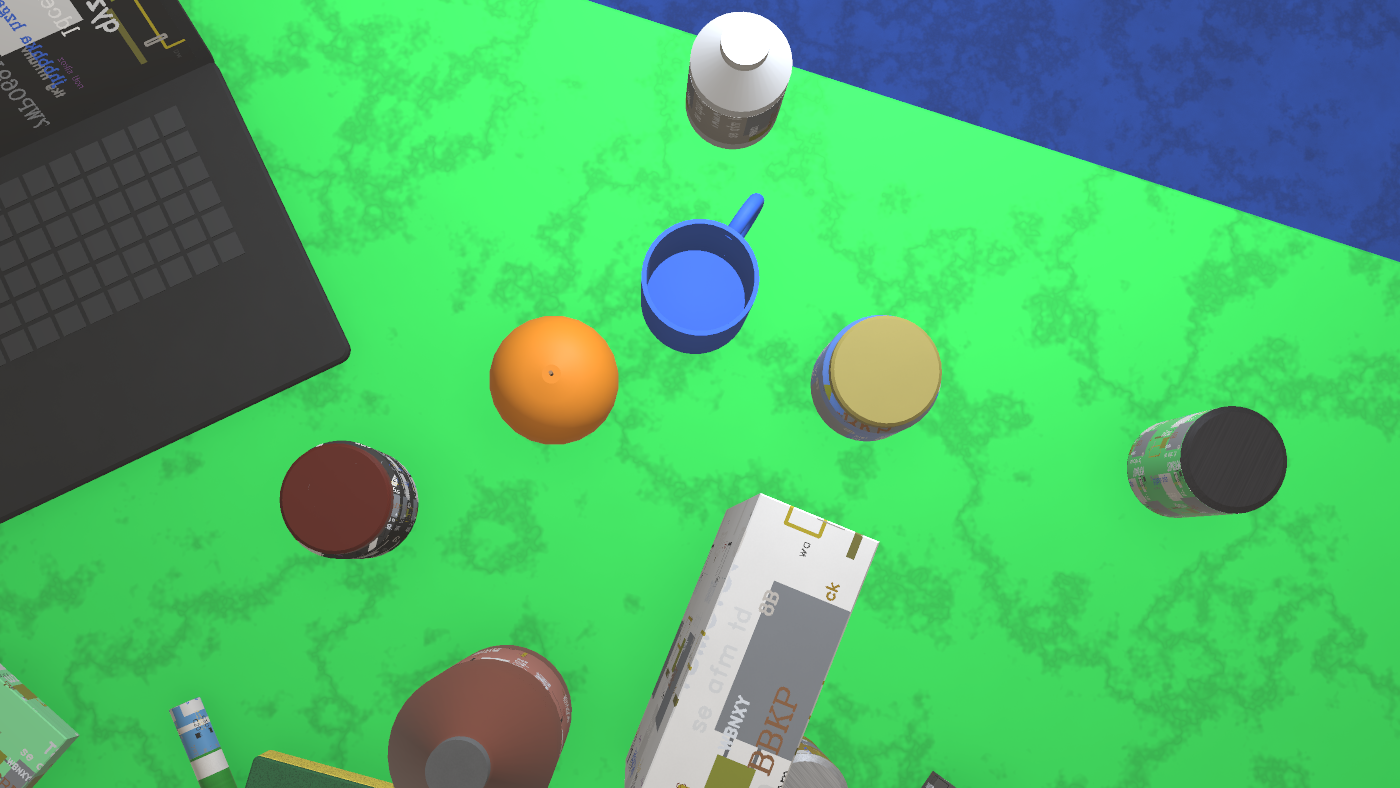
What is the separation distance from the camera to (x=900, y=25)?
207.0cm

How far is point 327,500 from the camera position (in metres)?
1.019

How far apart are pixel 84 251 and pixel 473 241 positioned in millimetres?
256

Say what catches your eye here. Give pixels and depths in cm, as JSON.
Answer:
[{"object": "mug", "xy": [701, 281], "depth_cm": 115.2}, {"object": "can", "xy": [1208, 463], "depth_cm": 103.4}]

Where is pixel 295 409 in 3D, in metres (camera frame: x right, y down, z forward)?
(-0.271, 0.010, 1.138)

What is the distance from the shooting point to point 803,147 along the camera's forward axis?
1168mm

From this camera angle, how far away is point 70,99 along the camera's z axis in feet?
3.675

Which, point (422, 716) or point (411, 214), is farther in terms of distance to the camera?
point (411, 214)

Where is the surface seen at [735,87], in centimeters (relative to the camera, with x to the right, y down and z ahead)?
(2.2, -19.0, 105.2)

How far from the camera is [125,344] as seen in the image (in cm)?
112.5

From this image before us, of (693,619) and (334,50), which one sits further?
(334,50)

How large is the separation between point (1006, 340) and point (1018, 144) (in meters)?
0.137

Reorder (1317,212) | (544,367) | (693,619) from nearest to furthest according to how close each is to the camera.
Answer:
(693,619), (544,367), (1317,212)

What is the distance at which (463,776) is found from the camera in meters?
0.815

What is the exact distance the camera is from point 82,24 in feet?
3.539

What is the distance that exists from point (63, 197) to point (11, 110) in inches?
2.53

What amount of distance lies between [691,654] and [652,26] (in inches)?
19.55

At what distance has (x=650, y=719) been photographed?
1006 mm
